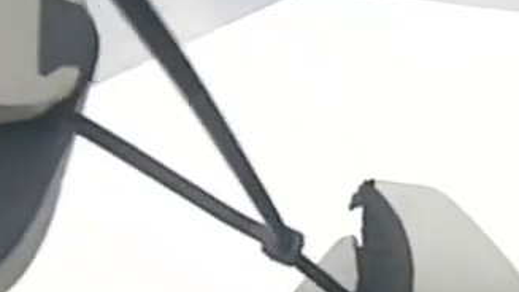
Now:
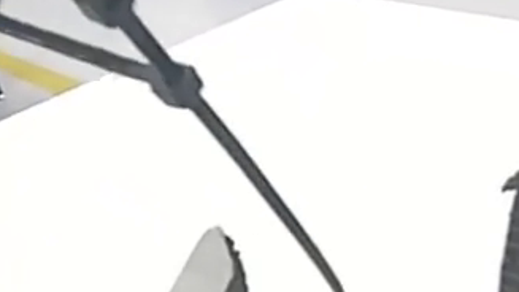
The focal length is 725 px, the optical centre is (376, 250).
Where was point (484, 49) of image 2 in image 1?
[486, 42]
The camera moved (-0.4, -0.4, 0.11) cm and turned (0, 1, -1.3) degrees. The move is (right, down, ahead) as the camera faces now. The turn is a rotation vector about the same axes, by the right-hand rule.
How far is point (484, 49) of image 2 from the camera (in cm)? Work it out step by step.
Same point in image 1: (486, 42)
Lens distortion: small
Without the rotation = (486, 42) rotated by (0, -1, 1.3) degrees = (478, 45)
Parallax in x = 478 - 484 = -6 px, too small to triangulate
Estimated depth ≈ 52.1 cm
